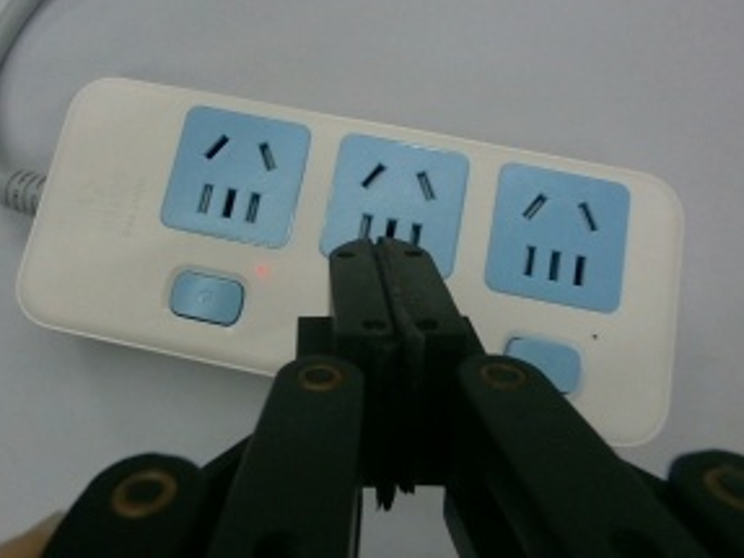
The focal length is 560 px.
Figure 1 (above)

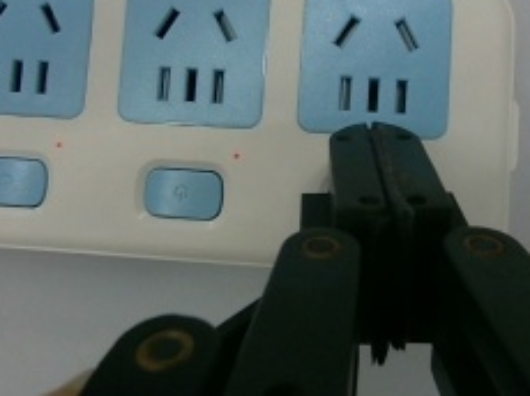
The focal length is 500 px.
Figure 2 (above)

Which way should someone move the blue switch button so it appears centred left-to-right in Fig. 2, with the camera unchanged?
Right
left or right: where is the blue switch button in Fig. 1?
Left
